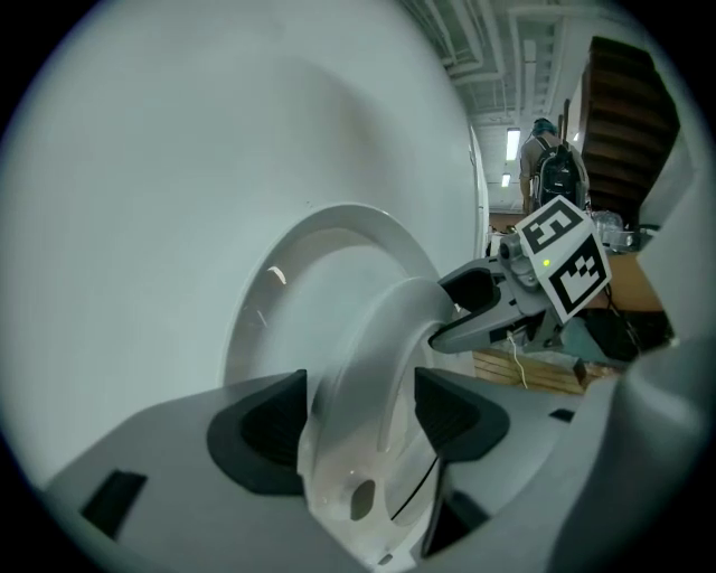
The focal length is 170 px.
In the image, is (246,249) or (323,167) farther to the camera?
(323,167)

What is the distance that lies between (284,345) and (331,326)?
53mm

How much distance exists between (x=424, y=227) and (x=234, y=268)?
48.7cm

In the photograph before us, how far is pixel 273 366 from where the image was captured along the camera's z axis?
0.413 ft

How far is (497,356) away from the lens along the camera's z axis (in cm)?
89.9

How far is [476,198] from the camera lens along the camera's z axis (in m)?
1.513

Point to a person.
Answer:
(530, 162)

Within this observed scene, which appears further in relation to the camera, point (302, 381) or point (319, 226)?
point (319, 226)

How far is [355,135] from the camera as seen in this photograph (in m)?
0.225

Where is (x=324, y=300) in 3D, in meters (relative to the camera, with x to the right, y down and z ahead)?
(-0.033, 0.013, 0.170)

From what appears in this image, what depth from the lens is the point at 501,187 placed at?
3.359m

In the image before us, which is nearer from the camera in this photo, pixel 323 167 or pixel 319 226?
pixel 319 226

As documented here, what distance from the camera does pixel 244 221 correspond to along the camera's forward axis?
0.136 m

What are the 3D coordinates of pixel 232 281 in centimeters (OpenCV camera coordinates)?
(-11.3, -0.5, 13.2)

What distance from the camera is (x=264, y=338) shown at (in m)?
0.121

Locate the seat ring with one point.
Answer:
(369,337)

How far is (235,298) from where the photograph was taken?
13.3 centimetres

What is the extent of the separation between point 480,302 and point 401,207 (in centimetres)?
26.4

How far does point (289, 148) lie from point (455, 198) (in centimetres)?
90.9
